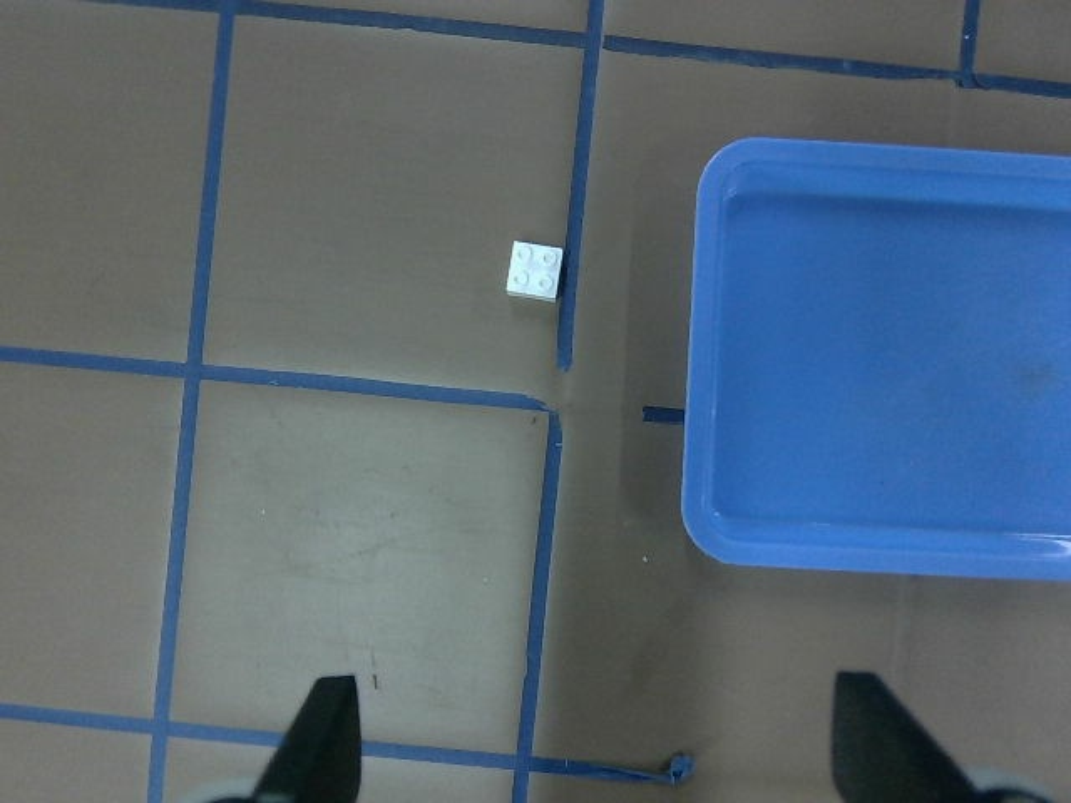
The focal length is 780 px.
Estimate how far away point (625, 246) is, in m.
0.51
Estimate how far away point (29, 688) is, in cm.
51.3
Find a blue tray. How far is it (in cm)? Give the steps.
Position in the image: (879, 417)
Edges: (874, 569), (894, 148)
Span in pixels = √((894 - 874)² + (569 - 148)²) = 421 px
Physical span ≈ 26.1 cm
Distance = focal length · physical span / span in pixels = 780 · 26.1 / 421 = 48.4 cm
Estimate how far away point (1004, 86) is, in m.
0.51
